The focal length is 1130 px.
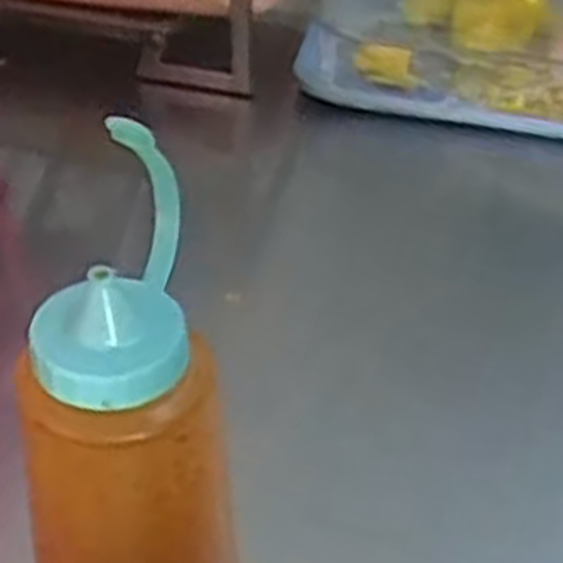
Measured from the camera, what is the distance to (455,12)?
1.070 meters

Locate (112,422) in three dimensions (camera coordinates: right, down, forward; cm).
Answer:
(-6.4, 5.4, 43.2)

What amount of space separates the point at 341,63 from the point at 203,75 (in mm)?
119

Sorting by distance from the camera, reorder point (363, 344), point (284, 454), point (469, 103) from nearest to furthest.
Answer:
point (284, 454) < point (363, 344) < point (469, 103)

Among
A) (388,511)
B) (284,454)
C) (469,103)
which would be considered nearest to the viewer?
(388,511)

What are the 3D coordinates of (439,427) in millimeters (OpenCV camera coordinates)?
(99, 91, 698)

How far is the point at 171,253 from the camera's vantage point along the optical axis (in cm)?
46.2

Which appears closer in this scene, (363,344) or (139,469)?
(139,469)

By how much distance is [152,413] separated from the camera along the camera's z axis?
1.456 feet

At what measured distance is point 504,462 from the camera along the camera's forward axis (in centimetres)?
66.4

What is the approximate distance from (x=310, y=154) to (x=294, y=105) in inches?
1.70

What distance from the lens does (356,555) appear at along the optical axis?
64.0 centimetres

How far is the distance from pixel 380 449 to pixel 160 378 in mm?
309

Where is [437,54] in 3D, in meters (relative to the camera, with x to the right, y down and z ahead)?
(0.132, -0.190, 0.964)

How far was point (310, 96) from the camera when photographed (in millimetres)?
981

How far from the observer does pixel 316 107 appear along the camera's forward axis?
98.0 centimetres

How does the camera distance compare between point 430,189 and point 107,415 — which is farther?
point 430,189

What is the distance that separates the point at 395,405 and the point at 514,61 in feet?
1.189

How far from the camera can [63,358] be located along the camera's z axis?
0.422m

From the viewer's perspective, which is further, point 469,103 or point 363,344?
point 469,103

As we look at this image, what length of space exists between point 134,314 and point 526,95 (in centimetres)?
60.5

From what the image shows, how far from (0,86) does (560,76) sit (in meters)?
0.498

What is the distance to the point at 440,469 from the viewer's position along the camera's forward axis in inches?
26.32
